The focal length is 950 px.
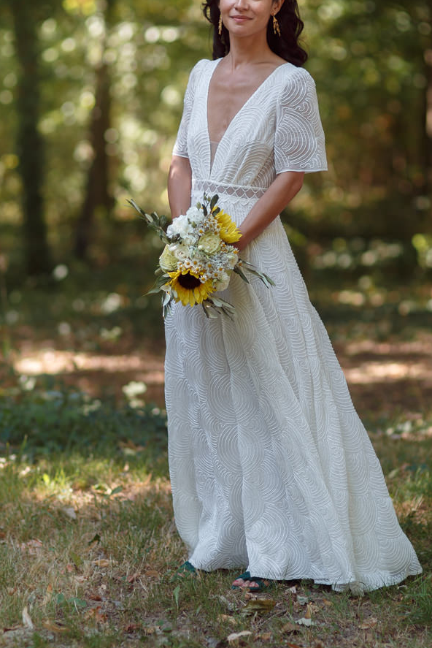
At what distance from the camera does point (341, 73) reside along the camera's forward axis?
50.8ft

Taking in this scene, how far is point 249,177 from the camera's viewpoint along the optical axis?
3.67m

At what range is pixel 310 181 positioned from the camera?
17089mm

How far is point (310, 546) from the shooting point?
374cm

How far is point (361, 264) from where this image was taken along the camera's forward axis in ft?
46.3

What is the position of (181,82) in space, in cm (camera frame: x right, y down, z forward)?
(-61, -423, 1651)

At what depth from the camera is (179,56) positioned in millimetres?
14293

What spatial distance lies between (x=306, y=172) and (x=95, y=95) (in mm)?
10610

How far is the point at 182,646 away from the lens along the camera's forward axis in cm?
326

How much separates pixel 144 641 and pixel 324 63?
13610 mm

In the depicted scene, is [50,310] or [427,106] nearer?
[50,310]

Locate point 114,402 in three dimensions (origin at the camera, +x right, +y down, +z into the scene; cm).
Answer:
(-70, 54, 661)

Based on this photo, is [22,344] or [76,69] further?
[76,69]

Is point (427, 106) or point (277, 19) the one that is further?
point (427, 106)

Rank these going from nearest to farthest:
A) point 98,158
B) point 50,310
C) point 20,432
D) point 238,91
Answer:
point 238,91 < point 20,432 < point 50,310 < point 98,158

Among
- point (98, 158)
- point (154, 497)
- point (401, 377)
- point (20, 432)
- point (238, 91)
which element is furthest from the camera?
point (98, 158)

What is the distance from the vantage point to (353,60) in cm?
1553

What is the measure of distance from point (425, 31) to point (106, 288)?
21.0ft

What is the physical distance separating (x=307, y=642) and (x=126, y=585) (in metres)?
0.80

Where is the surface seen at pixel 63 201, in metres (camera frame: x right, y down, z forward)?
(-3.23, -2.60, 20.15)

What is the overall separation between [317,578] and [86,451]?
6.75 feet

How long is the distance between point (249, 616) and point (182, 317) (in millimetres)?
1159

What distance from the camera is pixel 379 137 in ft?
80.0
